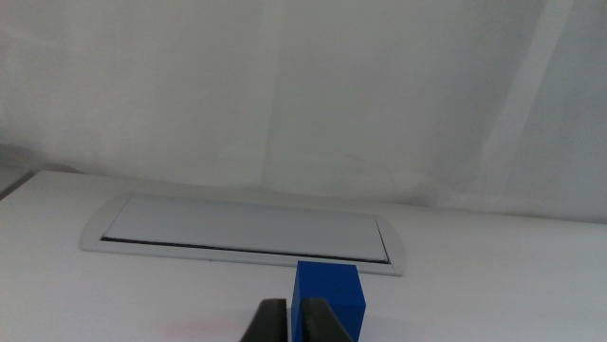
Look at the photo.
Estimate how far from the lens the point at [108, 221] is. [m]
0.456m

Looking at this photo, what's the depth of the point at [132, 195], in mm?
512mm

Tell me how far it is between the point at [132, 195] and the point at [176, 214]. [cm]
7.0cm

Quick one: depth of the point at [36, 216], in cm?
45.3cm

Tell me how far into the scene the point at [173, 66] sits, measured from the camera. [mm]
499mm

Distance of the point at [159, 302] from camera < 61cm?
Yes

